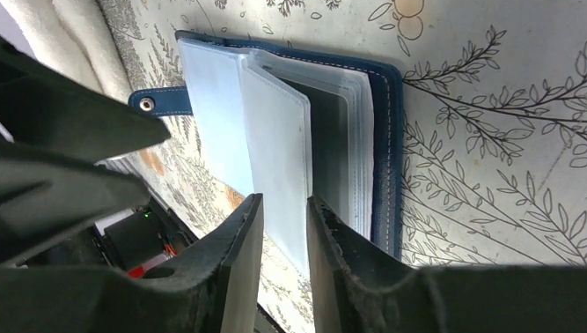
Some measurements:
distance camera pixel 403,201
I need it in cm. About 15.0 centimeters.
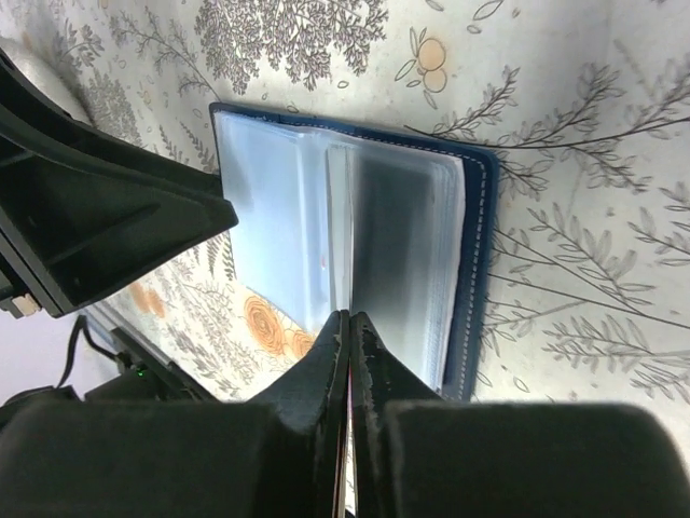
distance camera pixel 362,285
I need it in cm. About 20.3 centimeters.
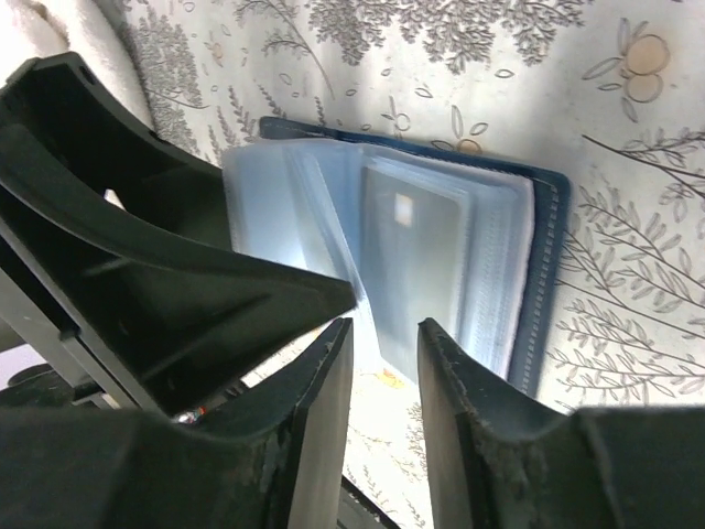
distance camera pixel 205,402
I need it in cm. About 16.9 centimeters.
